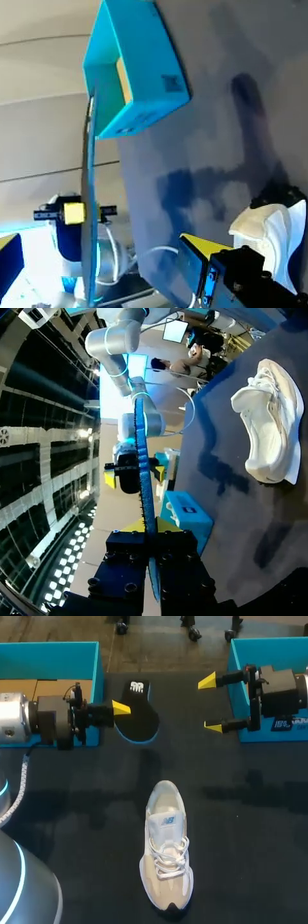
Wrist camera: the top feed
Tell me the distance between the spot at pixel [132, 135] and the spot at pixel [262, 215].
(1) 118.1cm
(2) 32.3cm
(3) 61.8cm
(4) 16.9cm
(3) 61.8cm
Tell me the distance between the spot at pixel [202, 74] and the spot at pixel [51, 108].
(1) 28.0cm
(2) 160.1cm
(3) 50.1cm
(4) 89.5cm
(2) 160.1cm
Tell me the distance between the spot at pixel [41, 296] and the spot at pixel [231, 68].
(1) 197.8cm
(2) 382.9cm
(1) 197.8cm
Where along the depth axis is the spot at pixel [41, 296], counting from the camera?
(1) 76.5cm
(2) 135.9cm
(2) 135.9cm
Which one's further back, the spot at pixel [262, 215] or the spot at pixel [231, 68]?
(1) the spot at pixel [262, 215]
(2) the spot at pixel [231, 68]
(2) the spot at pixel [231, 68]
